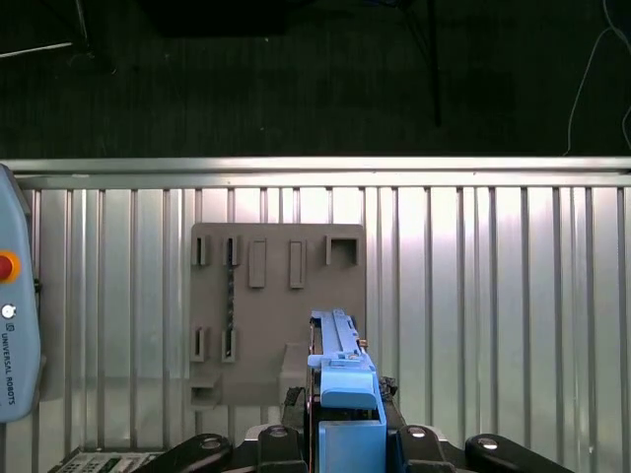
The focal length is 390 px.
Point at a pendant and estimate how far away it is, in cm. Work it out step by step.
Position in the image: (15, 335)
Endpoints: (20, 191), (20, 419)
Apparent size = 419 − 191 = 228 px
Real size ≈ 25.5 cm
Distance from the camera = focal length × real size / apparent size = 390 × 25.5 / 228 = 43.6 cm
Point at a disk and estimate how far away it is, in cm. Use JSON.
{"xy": [341, 370], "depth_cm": 13.5}
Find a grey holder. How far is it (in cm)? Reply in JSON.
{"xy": [277, 296], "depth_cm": 45.7}
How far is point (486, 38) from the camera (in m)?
1.297
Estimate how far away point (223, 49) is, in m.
1.299
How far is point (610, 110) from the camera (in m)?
1.308
